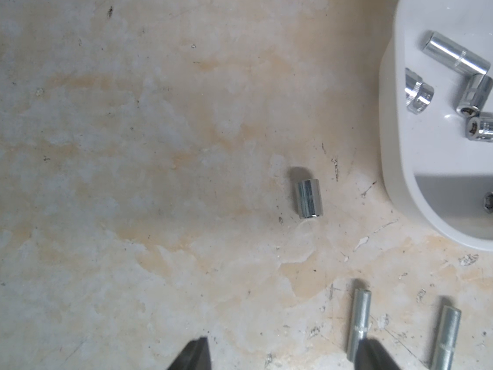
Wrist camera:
Question: Pushing the slim socket at (442, 49) away from the long socket at (361, 305): right or left, camera view?
Answer: Right.

Question: Looking at this photo, which side of the slim socket at (442, 49) holds the long socket at (361, 305), left or right?
Answer: Left.

Question: If the picture were mirrored top-to-bottom, would the slim socket at (442, 49) then sit nearer the top edge than the long socket at (361, 305)?
Answer: No.

